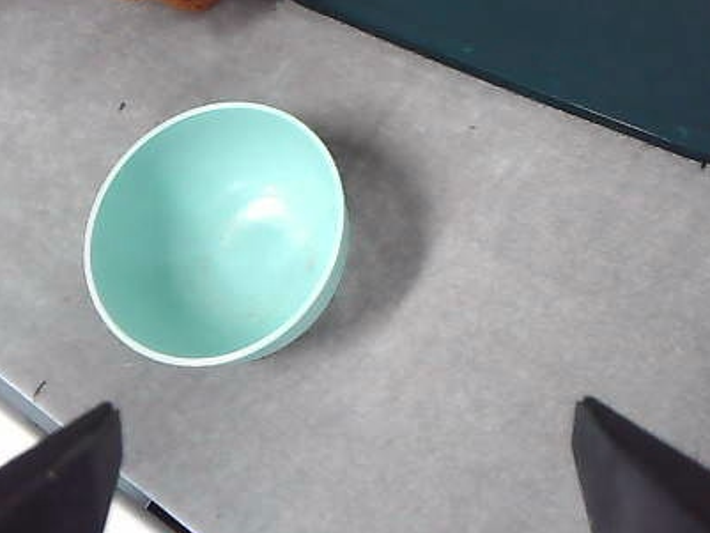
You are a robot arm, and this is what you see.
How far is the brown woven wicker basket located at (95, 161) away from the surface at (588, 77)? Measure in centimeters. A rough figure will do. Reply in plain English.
The camera can't see the brown woven wicker basket from here.
